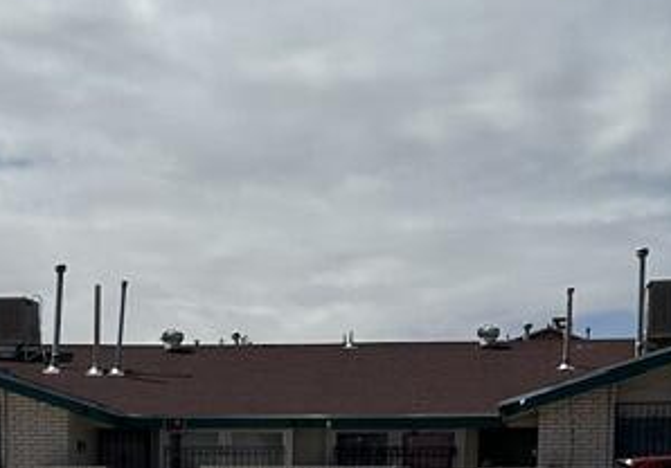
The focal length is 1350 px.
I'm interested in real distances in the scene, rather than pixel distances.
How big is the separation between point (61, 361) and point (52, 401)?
254 inches

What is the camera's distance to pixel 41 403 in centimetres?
2431

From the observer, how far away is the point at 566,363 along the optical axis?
2696cm

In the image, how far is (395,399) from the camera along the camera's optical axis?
83.4 feet

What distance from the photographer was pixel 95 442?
85.8 ft

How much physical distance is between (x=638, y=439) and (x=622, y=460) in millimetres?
2195

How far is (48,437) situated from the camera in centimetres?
2434

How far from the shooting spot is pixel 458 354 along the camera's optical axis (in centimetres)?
2869

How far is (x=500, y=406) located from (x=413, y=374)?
158 inches

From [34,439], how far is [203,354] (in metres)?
6.46

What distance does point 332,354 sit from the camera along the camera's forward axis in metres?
29.3

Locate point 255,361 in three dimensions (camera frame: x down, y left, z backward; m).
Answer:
(2.76, 1.72, -29.20)

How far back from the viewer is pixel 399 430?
2478 centimetres

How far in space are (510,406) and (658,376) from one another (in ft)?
8.51

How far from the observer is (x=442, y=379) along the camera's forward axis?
1050 inches

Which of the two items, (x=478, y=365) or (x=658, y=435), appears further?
(x=478, y=365)

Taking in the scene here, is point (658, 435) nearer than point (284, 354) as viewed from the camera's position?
Yes

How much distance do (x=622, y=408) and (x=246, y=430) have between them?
7095 millimetres

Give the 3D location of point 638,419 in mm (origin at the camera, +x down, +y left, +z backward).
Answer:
(3191, -5197, -22787)

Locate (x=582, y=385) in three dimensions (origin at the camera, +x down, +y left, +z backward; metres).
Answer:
(2.57, -4.16, -22.50)
